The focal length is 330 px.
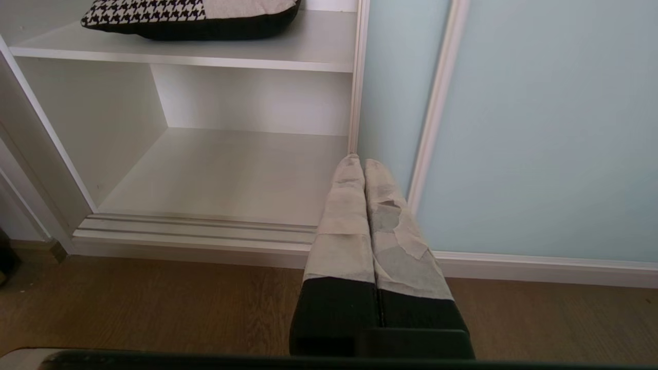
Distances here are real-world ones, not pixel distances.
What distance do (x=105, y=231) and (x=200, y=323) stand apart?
384mm

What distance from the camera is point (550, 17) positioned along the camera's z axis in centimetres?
48.0

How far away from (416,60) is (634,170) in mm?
488

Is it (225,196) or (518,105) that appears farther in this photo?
(225,196)

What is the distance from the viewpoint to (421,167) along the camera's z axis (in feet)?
2.25

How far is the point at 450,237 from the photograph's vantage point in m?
0.79

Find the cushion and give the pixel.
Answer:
(154, 11)

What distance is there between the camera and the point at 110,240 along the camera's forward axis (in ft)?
2.84

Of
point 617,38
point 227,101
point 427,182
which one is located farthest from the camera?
point 227,101

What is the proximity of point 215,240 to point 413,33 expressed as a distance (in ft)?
2.17

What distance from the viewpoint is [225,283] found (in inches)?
32.62

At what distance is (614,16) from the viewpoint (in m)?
0.47

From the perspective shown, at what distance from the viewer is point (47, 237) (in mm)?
862

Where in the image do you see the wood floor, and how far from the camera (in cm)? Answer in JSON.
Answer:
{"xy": [154, 303], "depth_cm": 78.5}

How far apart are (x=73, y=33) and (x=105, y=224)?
0.47m

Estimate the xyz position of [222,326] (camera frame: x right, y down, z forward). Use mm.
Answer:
(-246, 315, 749)

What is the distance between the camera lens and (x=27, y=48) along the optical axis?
2.149 feet

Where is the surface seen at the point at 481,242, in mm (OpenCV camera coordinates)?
(359, 134, 797)

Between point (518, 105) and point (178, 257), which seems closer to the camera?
point (518, 105)
